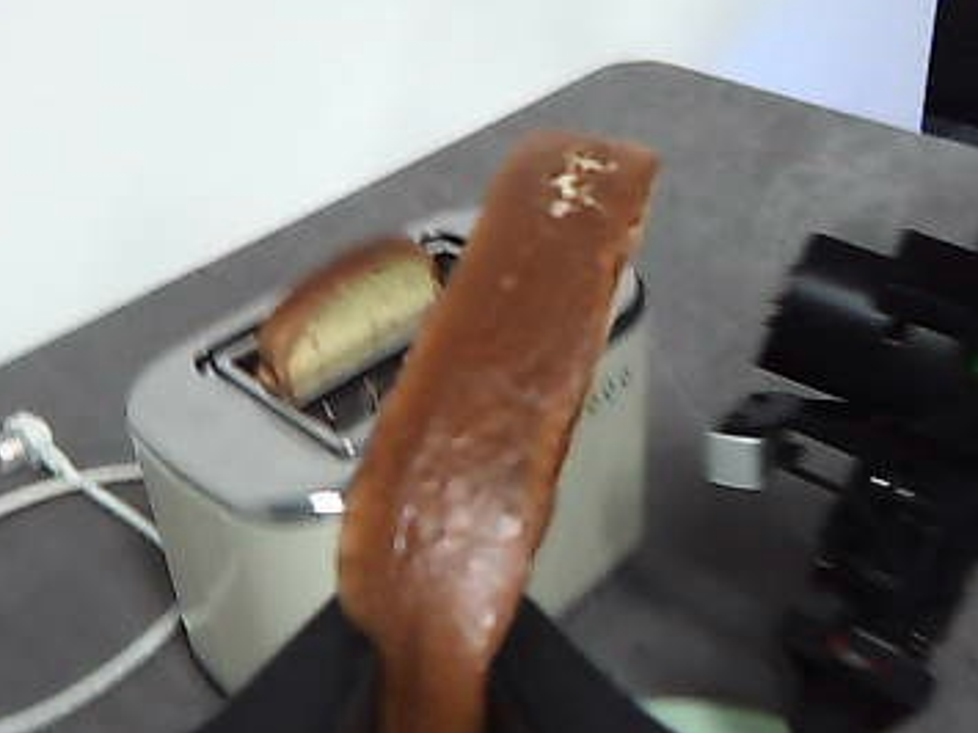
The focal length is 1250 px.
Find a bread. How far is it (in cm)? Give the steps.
Pixel: (453, 486)
Edges: (343, 538), (525, 583)
Size in pixels = sqrt((525 - 343)^2 + (583 - 538)^2) = 187 px
Physical size: about 1.6 cm
Distance = focal length * physical size / size in pixels = 1250 * 1.6 / 187 = 10.7 cm
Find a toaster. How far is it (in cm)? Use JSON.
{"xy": [246, 467], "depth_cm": 52.6}
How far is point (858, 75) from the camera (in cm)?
164.8
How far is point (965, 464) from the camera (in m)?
0.49
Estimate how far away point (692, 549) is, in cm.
70.9
